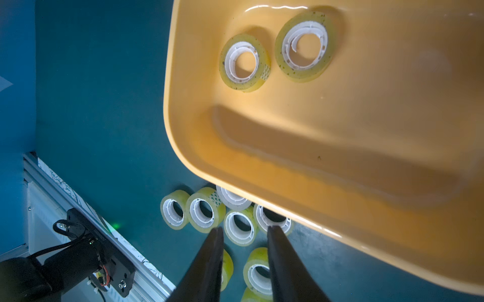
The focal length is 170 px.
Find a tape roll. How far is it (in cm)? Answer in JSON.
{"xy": [242, 43], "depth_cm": 15.5}
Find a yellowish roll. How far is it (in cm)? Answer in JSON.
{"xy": [258, 282], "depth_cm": 19.4}
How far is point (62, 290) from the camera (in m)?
0.266
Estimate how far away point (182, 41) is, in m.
0.133
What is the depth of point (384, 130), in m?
0.139
